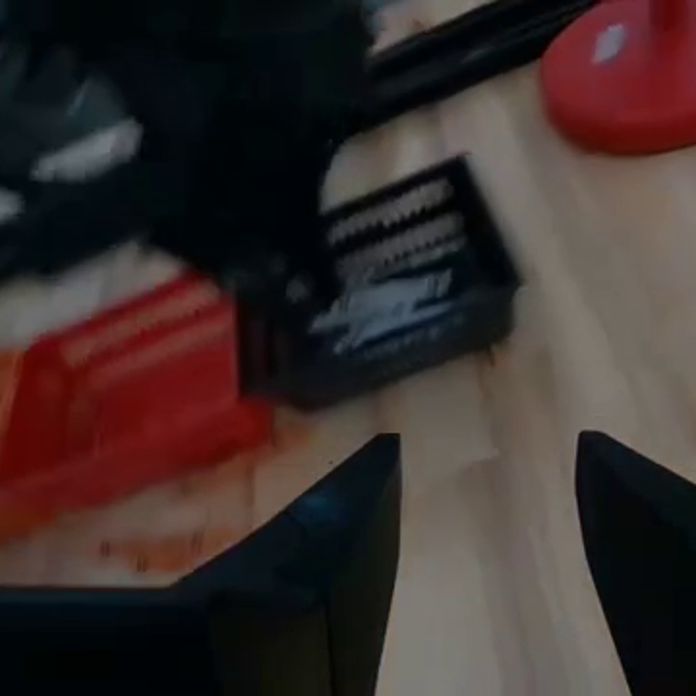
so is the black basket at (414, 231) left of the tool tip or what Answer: Yes
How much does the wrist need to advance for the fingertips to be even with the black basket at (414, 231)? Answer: Approximately 29.1 centimeters.
